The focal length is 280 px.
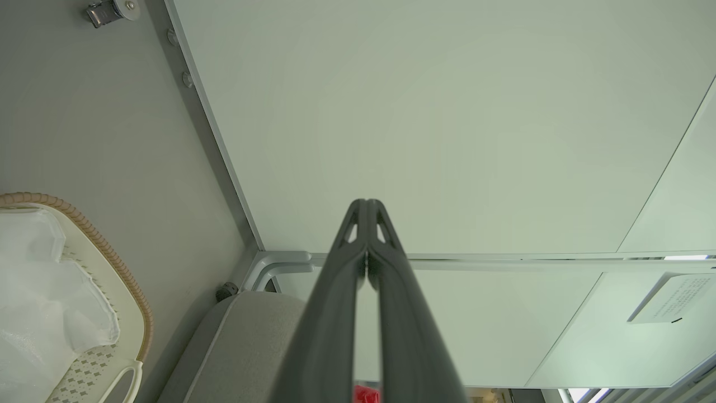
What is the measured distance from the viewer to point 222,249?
83.1 centimetres

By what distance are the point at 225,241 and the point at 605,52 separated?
1.042 m

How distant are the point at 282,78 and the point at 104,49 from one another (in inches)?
12.60

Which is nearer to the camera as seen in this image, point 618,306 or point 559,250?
point 559,250

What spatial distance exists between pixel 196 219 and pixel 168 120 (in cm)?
25.9

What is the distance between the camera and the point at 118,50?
495 millimetres

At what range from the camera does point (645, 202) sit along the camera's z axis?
69.8 centimetres

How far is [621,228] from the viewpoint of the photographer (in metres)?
0.757

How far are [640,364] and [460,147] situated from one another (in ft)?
5.048

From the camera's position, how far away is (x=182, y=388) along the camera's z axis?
1.732 ft

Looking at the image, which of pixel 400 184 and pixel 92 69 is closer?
pixel 92 69

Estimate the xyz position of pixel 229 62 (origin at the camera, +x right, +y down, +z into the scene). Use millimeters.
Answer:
(-285, -282, 589)

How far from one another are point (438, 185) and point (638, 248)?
2.190ft

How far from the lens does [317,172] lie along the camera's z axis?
0.738 metres

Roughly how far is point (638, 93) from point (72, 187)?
1072 millimetres

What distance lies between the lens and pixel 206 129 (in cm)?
76.0

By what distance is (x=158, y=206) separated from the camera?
23.37 inches

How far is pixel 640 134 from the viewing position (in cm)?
59.1

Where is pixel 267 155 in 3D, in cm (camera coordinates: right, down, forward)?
(-24.2, -9.5, 72.0)

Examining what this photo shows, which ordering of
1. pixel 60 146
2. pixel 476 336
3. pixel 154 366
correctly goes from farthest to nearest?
pixel 476 336 > pixel 154 366 > pixel 60 146

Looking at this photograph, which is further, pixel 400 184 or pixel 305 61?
pixel 400 184

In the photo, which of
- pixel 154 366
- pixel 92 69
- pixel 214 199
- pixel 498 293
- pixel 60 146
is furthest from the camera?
pixel 498 293

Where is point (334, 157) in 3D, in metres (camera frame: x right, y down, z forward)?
(-0.064, -0.090, 0.707)
